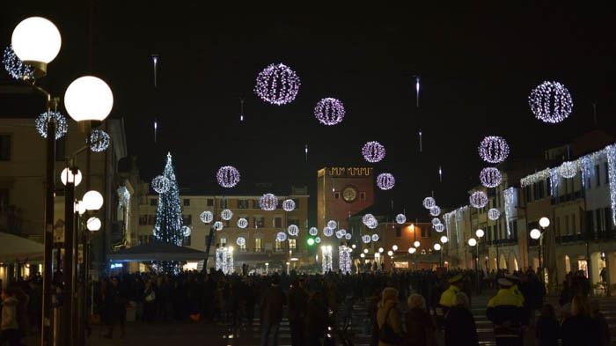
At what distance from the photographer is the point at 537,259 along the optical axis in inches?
2527

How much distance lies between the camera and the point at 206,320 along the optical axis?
31.1 meters

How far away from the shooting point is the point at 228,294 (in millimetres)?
28656

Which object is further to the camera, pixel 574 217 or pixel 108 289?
pixel 574 217

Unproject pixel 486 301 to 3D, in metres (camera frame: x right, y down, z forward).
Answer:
(8.90, 6.42, 42.38)

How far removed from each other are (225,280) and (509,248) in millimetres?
45650

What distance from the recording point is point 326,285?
25.6 metres

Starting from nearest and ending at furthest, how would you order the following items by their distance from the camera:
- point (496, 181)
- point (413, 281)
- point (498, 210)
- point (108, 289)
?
1. point (108, 289)
2. point (496, 181)
3. point (413, 281)
4. point (498, 210)

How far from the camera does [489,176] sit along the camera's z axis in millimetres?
44750

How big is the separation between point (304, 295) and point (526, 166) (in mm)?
57627

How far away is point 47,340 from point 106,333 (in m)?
16.5

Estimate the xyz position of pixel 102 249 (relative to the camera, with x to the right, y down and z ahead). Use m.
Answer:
(-12.14, 4.52, 50.09)

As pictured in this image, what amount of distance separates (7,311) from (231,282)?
14707 millimetres

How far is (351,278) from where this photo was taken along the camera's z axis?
4847 cm

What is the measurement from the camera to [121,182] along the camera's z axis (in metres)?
68.1

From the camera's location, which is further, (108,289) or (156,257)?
(156,257)

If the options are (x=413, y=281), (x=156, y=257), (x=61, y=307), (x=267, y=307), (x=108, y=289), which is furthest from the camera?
(x=413, y=281)

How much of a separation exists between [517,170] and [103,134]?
45.9m

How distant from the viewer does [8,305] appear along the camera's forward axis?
49.9 feet

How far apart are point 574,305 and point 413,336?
1.89 metres

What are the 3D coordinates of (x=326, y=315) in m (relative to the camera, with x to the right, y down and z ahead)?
(0.33, 2.60, 15.48)

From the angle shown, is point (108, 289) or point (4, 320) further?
point (108, 289)

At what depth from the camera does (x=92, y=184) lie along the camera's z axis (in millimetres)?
49156
